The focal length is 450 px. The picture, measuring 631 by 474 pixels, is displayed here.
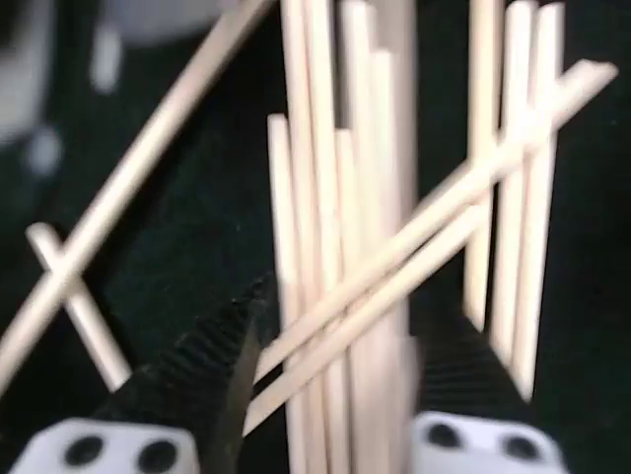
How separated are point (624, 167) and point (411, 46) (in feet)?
0.208

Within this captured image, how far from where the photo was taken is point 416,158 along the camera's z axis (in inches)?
4.61

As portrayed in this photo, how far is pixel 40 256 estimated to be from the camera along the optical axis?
0.417 feet

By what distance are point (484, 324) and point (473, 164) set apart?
1.77 inches

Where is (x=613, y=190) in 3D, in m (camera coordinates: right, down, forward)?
(0.079, -0.011, 0.117)

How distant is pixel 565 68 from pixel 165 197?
0.108 metres

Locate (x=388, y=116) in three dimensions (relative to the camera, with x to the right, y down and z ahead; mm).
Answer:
(20, -29, 114)

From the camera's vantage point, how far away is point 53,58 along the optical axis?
118 millimetres

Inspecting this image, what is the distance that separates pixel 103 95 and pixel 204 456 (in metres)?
0.093

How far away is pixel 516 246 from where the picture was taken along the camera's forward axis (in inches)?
4.69

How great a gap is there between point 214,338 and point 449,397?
2.03 inches

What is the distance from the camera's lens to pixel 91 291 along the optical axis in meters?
0.129

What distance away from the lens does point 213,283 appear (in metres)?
0.127

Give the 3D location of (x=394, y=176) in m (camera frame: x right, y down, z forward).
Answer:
(0.022, -0.014, 0.117)

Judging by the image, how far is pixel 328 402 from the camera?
12.9cm

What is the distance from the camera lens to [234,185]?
0.398ft

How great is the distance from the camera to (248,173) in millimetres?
120

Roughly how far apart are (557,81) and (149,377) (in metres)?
0.117
